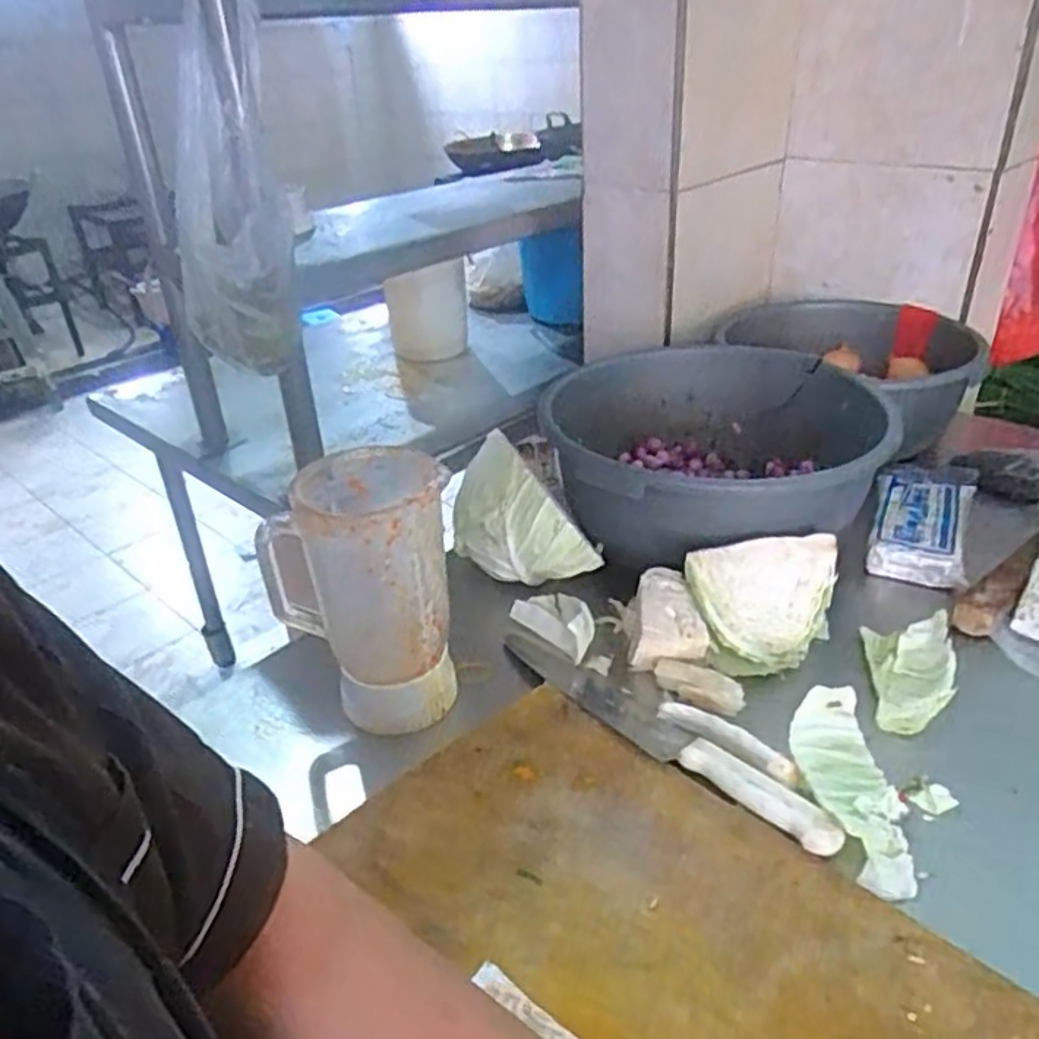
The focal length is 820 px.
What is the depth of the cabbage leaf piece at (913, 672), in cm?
72.1
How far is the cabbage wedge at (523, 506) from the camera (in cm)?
87.8
